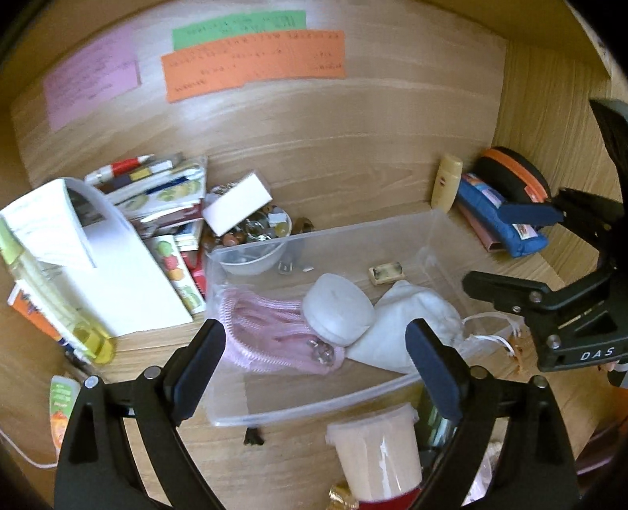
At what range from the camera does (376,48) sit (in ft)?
0.698

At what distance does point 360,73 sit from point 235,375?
0.363 meters

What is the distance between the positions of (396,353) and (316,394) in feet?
0.261

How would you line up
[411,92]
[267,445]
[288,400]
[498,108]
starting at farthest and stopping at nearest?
[498,108], [411,92], [288,400], [267,445]

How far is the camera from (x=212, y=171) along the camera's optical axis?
0.893ft

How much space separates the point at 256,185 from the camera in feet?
0.766

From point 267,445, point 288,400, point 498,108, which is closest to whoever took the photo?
point 267,445

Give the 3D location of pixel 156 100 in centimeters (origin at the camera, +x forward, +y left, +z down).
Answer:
(18.9, 17.4, -17.1)

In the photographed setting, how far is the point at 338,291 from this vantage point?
214 mm

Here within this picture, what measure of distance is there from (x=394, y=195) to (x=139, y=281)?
14.77 inches

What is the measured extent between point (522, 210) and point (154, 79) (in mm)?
372

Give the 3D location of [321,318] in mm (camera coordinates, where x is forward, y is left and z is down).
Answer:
(199, -6, 52)

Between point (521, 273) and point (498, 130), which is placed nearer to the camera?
point (521, 273)

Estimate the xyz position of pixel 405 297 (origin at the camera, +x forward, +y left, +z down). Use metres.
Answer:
(0.210, -0.083, 0.039)

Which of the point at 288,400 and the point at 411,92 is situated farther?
the point at 411,92

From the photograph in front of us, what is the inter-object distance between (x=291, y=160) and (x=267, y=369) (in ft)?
0.798

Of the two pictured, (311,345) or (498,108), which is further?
(498,108)

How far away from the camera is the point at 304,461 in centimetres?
14.9

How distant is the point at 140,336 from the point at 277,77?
34.4cm

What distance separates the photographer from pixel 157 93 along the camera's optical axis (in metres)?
0.183

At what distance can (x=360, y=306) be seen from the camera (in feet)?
0.707

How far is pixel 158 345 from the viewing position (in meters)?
0.226

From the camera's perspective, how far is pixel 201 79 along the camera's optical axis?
193 millimetres
